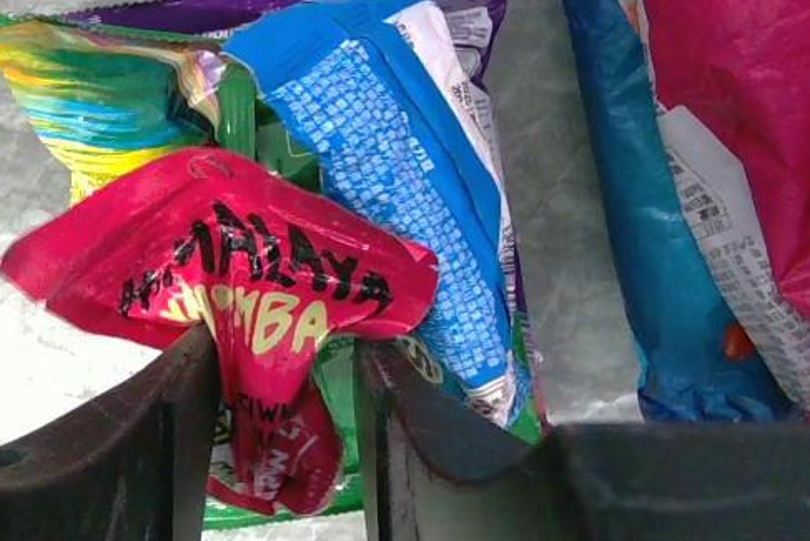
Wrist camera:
> How far must the arm move sideways so the gripper is aligned with the blue packet near (702, 370)?
12.1 centimeters to the right
> How close are the fingertips to the red packet near (198, 237), distance-wise?
3.8 centimeters
> Along the line the hand is pointing, how far ahead of the fingertips does the blue packet near (702, 370) lie?
1.7 centimeters
